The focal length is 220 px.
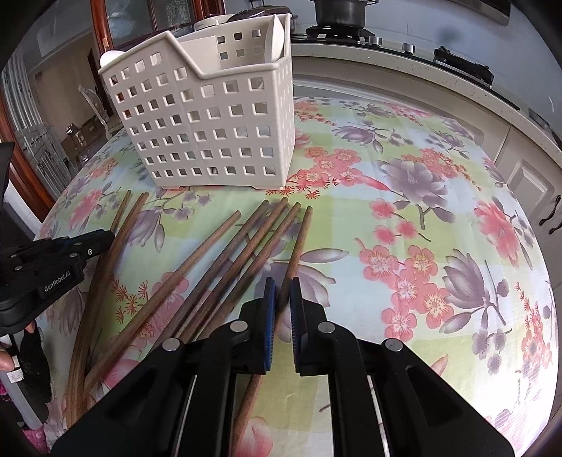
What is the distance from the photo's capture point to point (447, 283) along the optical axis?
0.399 ft

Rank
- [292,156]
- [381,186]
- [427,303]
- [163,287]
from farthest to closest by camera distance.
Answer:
1. [292,156]
2. [381,186]
3. [163,287]
4. [427,303]

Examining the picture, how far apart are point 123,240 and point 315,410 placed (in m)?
0.210

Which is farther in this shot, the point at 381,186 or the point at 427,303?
the point at 381,186

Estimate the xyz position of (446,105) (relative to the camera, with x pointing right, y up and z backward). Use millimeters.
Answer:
(399, 308, -341)

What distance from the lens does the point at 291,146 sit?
0.644 ft

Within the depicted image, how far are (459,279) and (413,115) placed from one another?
0.321 meters

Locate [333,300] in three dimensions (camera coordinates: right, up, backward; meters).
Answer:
(0.032, -0.042, -0.127)

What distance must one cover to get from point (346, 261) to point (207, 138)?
137 millimetres

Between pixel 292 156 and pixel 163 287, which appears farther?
pixel 292 156

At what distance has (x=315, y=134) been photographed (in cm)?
24.9

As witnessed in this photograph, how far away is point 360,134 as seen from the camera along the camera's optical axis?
245 mm

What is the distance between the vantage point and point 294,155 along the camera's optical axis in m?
0.222

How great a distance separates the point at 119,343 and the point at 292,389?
0.127 metres

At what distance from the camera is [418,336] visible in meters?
0.105

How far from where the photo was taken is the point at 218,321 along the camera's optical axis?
120mm

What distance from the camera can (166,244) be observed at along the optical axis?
163mm
